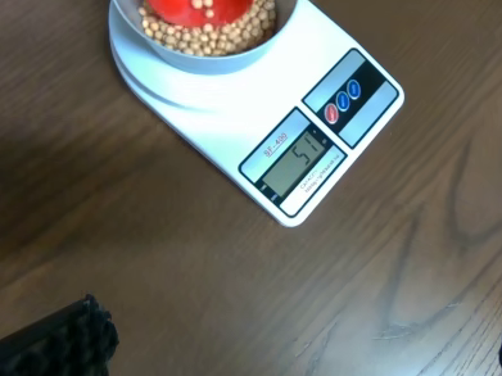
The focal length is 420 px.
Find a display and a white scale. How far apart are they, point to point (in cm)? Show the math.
Display: at (306, 150), depth ≈ 31.7 cm
White scale: at (280, 119), depth ≈ 31.3 cm
Offset in the image plane ≈ 3.0 cm
Depth offset = 31.7 − 31.3 = 0.4 cm
Total distance = √(offset in the image plane² + depth offset²) = √(3.0² + 0.4²) = 3.0 cm
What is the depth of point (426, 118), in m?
0.36
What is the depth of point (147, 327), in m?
0.28
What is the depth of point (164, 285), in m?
0.29
